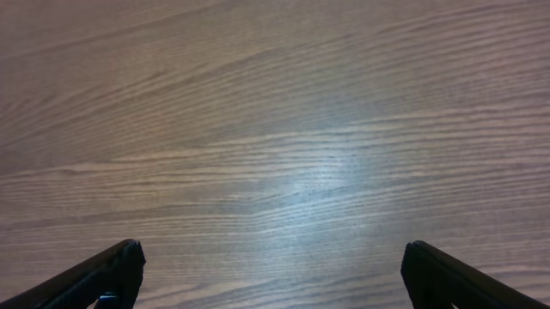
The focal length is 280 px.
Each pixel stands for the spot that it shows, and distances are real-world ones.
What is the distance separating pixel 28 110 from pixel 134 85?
18.6 cm

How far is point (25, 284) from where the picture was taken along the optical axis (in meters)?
0.355

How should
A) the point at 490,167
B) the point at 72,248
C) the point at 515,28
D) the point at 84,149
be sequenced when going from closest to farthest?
the point at 490,167 → the point at 515,28 → the point at 72,248 → the point at 84,149

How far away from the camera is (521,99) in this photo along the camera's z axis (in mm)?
295

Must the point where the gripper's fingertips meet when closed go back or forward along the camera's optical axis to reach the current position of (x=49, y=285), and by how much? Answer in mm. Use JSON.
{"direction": "back", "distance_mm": 33}

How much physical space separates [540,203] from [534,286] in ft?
0.251

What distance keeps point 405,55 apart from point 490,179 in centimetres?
16.6

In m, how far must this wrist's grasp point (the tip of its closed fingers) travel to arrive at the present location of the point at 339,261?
0.221

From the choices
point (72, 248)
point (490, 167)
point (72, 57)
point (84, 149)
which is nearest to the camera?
point (490, 167)

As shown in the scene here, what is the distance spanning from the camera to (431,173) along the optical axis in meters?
0.294

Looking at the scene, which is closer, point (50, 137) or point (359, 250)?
point (359, 250)

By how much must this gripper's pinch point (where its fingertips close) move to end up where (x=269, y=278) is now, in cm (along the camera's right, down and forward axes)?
(-0.3, 10.0, 20.4)

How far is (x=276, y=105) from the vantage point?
1.149 feet

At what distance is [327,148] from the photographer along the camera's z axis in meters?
0.323

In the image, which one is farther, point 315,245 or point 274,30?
point 274,30

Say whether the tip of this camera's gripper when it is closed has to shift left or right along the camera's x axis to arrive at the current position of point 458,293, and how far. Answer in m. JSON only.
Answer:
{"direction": "right", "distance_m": 0.046}

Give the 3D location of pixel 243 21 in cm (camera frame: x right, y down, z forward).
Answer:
(-4.1, -18.7, 39.5)

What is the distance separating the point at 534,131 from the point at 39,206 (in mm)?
607

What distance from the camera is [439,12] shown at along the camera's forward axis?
1.113 ft

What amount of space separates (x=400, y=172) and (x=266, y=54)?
223 mm

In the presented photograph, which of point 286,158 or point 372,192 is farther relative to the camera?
point 286,158

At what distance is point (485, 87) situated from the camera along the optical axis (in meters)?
0.305

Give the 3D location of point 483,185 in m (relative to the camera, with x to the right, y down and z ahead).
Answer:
(0.215, 0.033, 0.281)

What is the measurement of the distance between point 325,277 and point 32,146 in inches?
17.87

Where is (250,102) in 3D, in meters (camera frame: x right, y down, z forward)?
(-0.028, -0.065, 0.358)

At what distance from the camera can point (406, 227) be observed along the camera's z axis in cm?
28.5

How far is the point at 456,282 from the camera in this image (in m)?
0.069
